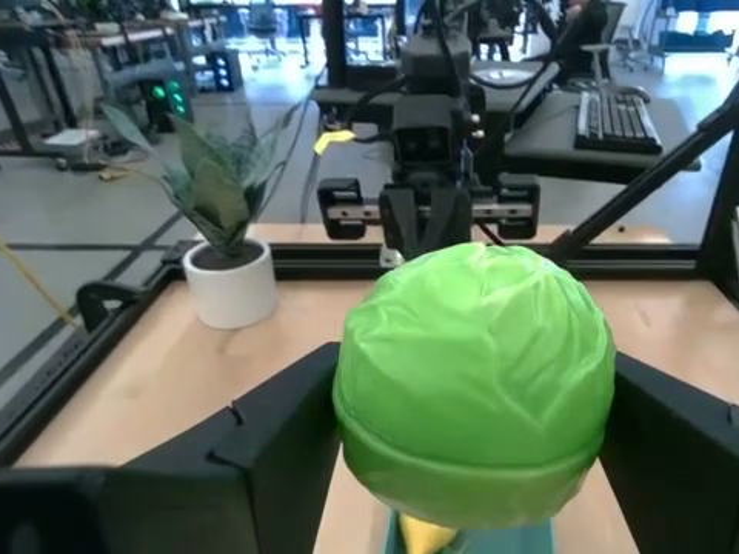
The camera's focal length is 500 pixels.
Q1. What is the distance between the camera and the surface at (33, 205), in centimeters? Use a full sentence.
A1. The camera is separated from the surface at (33, 205) by 339.0 cm.

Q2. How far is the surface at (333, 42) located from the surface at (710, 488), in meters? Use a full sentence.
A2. A straight line from the surface at (333, 42) to the surface at (710, 488) would be 1.111 m long.

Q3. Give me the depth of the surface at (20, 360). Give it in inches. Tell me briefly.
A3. The depth of the surface at (20, 360) is 77.7 in.

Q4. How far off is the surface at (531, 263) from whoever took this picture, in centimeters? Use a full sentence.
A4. The estimated depth of the surface at (531, 263) from the camera is 7.9 cm.

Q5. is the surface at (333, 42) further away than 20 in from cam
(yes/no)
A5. Yes

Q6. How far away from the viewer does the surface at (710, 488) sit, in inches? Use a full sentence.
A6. From the lens, the surface at (710, 488) is about 2.4 in away.

